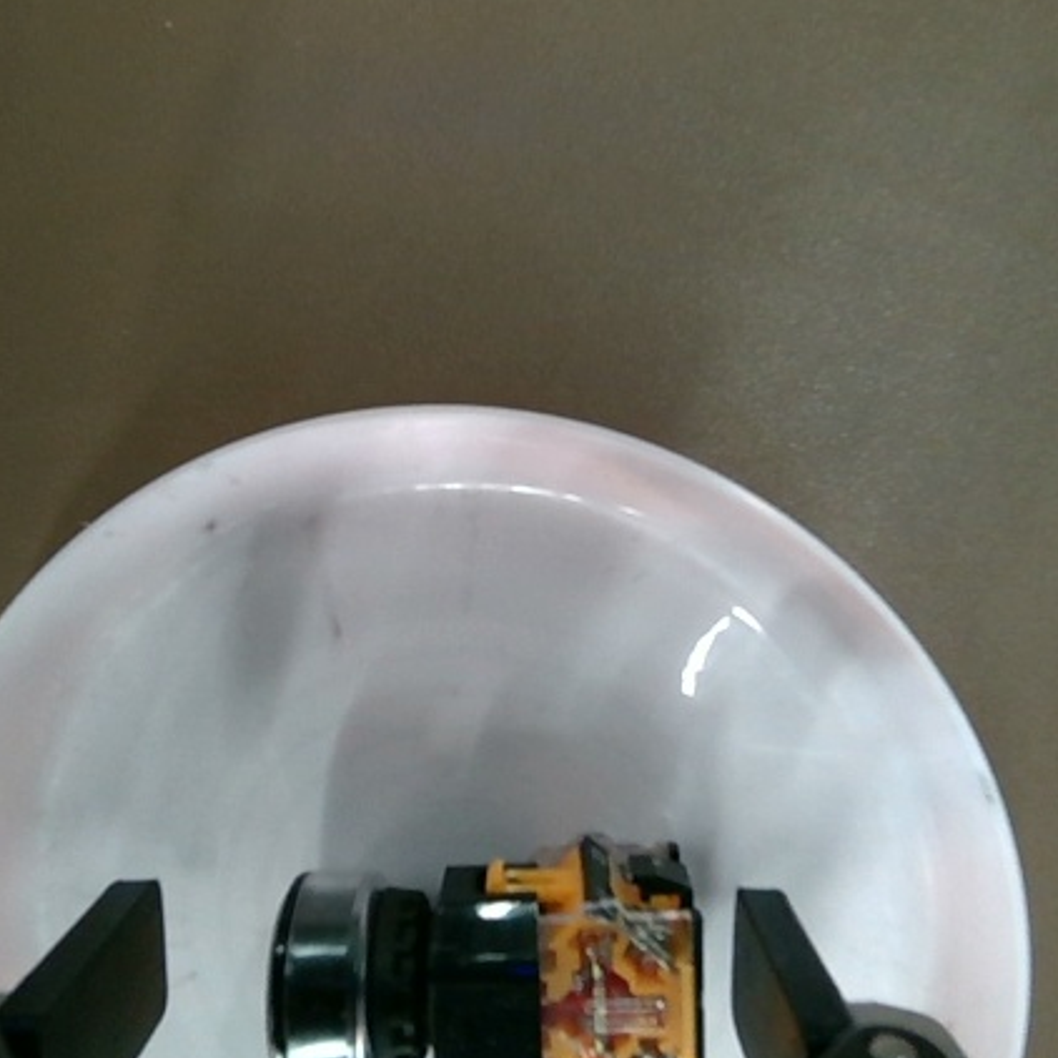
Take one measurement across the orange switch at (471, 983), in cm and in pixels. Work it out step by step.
Actual size: about 6.6 cm
Opposite edges: (268, 986), (697, 980)
Apparent size = sqrt((697 - 268)^2 + (986 - 980)^2) = 429 px
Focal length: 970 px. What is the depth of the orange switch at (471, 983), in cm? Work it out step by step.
Depth = focal length * actual size / apparent size = 970 * 6.6 / 429 = 14.9 cm
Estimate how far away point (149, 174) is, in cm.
16.6
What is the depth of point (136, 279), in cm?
16.8
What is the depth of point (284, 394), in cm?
16.9
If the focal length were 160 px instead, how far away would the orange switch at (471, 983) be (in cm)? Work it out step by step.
Depth = focal length * actual size / apparent size = 160 * 6.6 / 429 = 2.5 cm
